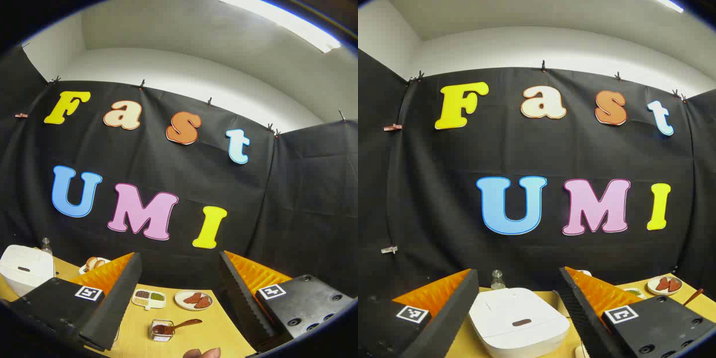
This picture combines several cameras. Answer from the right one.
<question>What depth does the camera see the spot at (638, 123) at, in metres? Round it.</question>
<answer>Somewhere near 0.93 metres.</answer>
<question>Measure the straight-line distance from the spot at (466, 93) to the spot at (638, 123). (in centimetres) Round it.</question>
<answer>It's about 100 centimetres.</answer>
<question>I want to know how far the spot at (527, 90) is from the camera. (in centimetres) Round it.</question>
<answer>Roughly 89 centimetres.</answer>
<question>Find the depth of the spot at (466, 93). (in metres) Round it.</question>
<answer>0.86 metres from the camera.</answer>
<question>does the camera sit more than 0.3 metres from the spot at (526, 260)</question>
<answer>Yes</answer>
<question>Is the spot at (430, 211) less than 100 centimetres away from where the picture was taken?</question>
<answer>Yes</answer>
